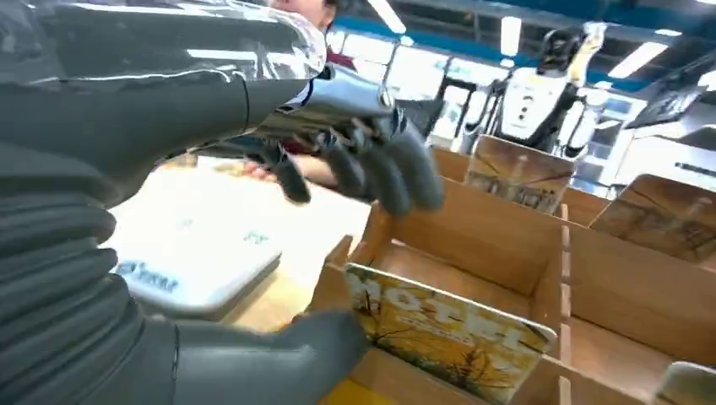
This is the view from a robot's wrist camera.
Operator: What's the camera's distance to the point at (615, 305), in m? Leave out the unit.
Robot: 0.173
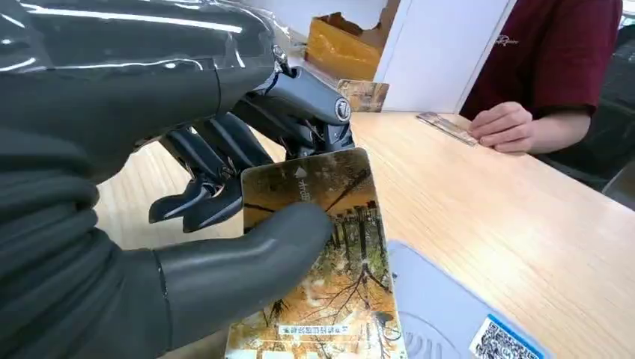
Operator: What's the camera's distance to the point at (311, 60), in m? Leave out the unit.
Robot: 0.508
